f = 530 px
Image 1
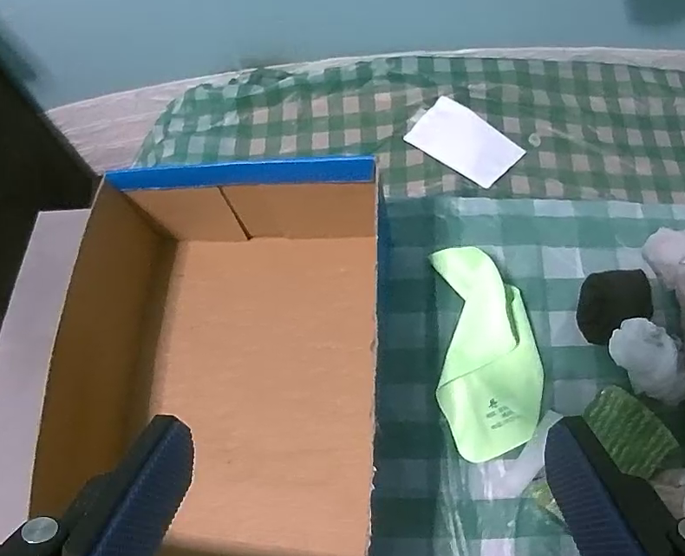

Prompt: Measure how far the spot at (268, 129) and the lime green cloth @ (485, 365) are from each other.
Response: 725 mm

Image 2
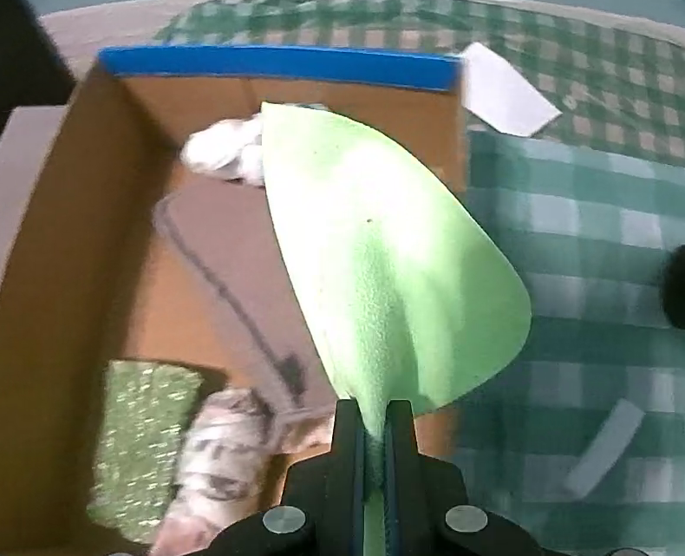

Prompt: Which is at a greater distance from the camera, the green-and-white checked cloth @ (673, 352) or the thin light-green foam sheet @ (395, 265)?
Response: The green-and-white checked cloth

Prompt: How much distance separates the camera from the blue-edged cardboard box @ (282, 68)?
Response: 287 mm

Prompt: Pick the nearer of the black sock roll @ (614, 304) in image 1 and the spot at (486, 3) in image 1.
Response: The black sock roll @ (614, 304) in image 1

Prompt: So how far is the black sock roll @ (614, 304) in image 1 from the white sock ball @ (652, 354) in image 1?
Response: 49 mm

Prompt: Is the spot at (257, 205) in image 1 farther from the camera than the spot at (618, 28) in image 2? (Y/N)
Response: N

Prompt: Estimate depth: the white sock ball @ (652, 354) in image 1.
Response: 324 mm

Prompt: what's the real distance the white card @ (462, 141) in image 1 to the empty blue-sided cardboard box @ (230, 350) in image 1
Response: 608 mm

